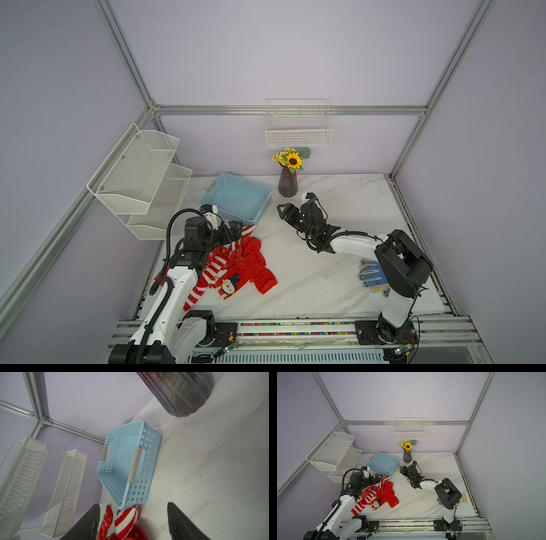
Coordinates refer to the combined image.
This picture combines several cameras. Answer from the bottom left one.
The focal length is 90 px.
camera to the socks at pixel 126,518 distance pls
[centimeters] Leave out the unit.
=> 23.3
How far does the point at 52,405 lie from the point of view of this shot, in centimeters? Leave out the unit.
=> 46.8
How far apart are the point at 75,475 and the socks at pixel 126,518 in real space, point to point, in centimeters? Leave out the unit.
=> 33.1
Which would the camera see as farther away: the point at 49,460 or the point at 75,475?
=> point at 49,460
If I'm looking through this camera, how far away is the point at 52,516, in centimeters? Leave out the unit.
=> 43.7
